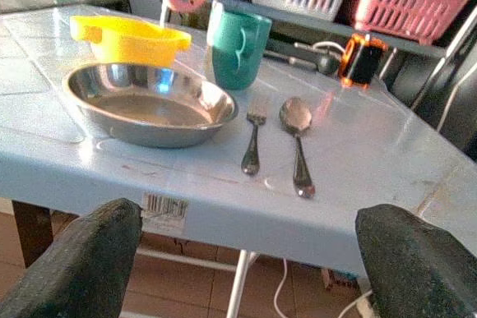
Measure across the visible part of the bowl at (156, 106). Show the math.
Real span ≈ 14.7 cm
Edge pixels: (65, 94), (233, 117)
Span in pixels = √((233 - 65)² + (117 - 94)²) = 170 px
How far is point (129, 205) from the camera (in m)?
0.10
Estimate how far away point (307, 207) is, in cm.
26.9
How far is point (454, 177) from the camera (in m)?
0.39
